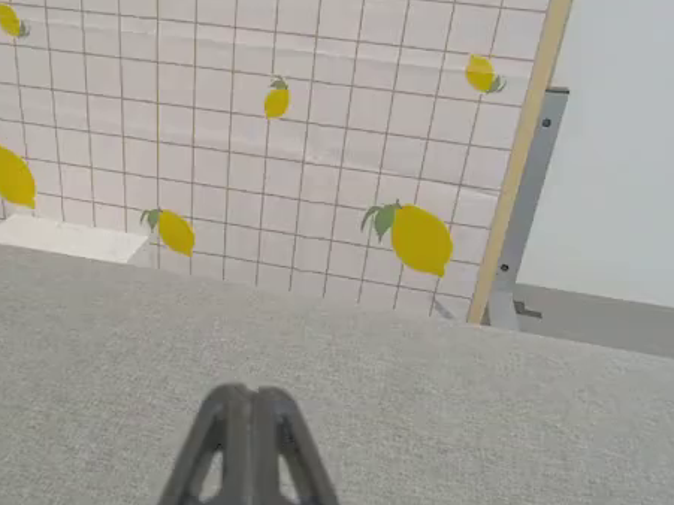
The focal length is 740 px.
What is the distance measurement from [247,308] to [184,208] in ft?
1.86

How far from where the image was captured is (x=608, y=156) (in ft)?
3.54

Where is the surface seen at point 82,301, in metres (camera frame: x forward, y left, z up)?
(0.434, 0.153, -0.029)

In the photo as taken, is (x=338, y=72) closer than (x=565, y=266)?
Yes

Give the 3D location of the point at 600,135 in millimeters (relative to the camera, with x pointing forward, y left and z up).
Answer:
(1070, -345, 151)

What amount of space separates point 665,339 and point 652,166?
261mm

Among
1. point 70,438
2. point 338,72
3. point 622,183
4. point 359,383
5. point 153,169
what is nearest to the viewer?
point 70,438

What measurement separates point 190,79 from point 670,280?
28.78 inches

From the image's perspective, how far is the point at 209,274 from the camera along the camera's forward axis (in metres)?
1.01

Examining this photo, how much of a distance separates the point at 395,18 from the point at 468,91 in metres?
0.12

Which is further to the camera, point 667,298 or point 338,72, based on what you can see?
point 667,298

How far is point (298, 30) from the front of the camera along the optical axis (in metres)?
0.89

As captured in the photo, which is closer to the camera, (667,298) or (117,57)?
(117,57)

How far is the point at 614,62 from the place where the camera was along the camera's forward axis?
3.380 ft

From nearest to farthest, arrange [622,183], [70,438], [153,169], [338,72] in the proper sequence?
1. [70,438]
2. [338,72]
3. [153,169]
4. [622,183]

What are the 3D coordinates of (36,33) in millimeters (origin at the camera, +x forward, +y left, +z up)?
(922, 377, 277)

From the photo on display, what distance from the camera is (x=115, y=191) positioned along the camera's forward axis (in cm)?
99.9

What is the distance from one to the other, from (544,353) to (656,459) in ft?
0.32

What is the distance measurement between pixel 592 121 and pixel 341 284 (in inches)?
15.56

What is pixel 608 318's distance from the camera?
1.17 m

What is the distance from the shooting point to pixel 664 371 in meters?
0.46

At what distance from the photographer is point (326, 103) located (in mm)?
913

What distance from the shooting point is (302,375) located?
1.277 feet
